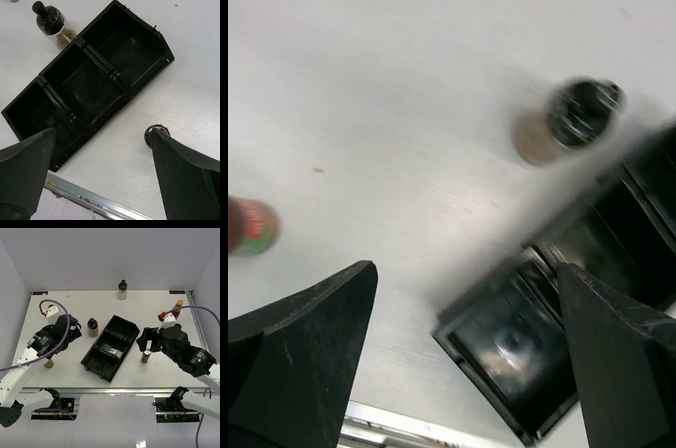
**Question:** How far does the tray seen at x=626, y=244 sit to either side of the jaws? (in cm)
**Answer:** right 17.8 cm

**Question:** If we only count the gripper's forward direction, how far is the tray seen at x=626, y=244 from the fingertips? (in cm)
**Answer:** 17.7 cm

